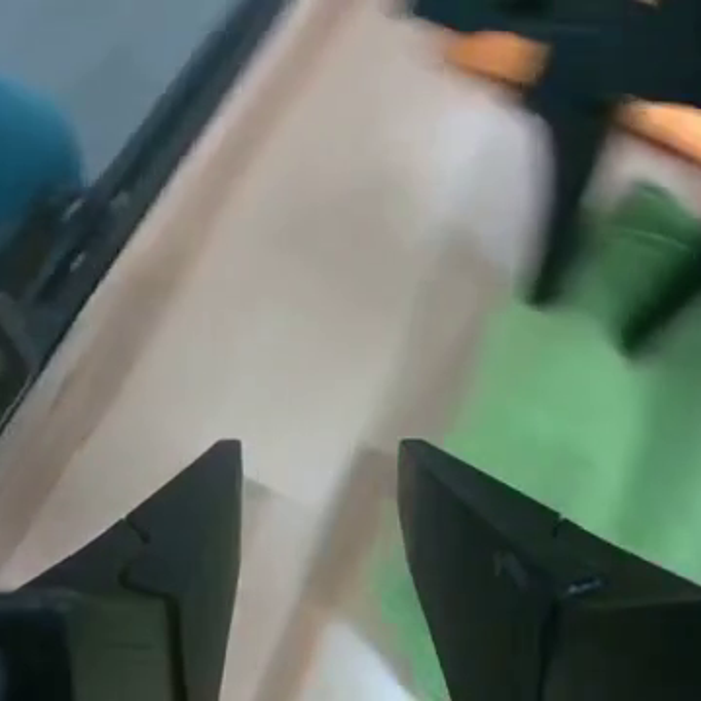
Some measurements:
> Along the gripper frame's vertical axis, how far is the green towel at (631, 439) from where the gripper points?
Down by 1.9 in.
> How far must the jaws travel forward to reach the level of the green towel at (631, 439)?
Approx. 3.9 in.
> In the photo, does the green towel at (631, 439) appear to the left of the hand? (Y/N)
N.
